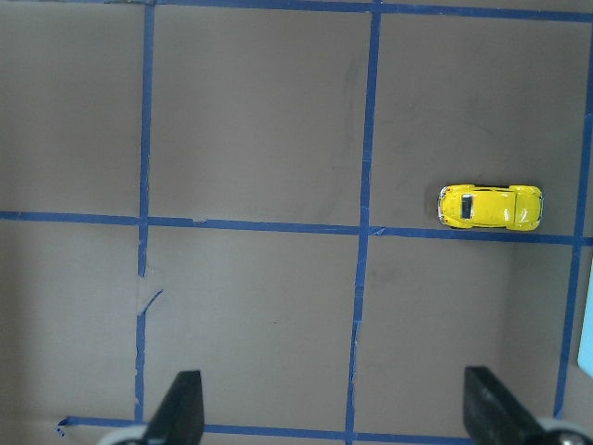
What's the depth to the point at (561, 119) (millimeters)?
465 millimeters.
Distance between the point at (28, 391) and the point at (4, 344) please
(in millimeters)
62 millimeters.
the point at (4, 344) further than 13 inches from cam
Yes.
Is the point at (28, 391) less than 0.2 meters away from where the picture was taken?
No.
